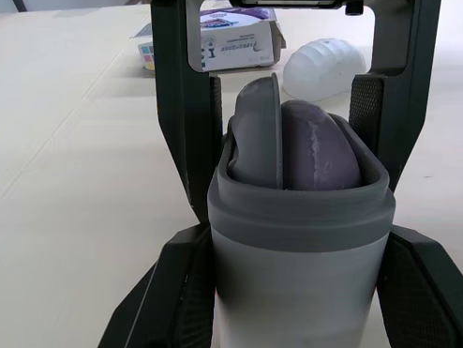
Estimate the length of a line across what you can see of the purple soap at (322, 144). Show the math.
True size ≈ 1.5 cm
Endpoints: (283, 146), (349, 144)
Size in the image = √((349 − 283)² + (146 − 144)²) = 66 px
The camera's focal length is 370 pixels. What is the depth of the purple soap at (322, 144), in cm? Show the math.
Depth = focal length × true size / size in the image = 370 × 1.5 / 66 = 8.4 cm
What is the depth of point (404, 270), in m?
0.078
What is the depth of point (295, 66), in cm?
29.8
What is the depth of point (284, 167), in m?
0.081
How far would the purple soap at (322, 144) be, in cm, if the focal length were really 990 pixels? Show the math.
Depth = focal length × true size / size in the image = 990 × 1.5 / 66 = 22.5 cm
